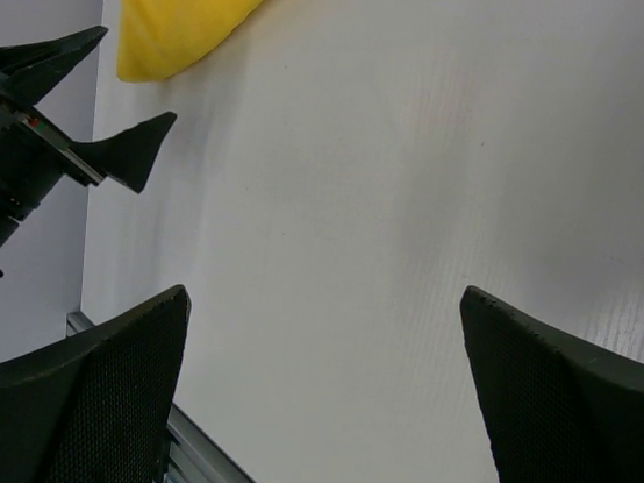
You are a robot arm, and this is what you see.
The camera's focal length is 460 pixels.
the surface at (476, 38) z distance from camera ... 10 inches.
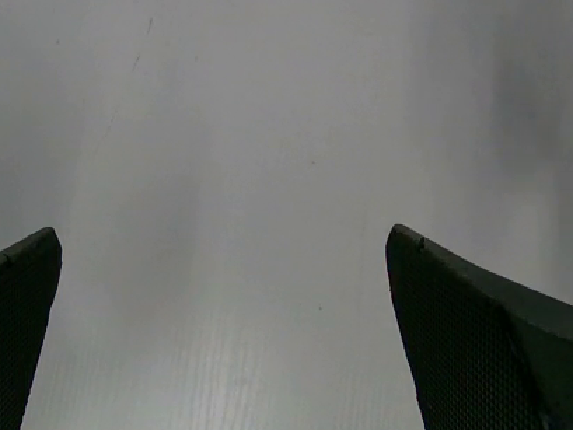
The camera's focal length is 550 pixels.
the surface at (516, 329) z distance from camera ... 4 inches.
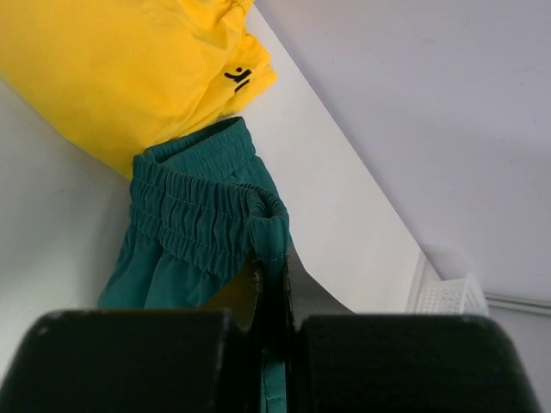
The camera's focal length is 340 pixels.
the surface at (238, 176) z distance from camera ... 15 inches.
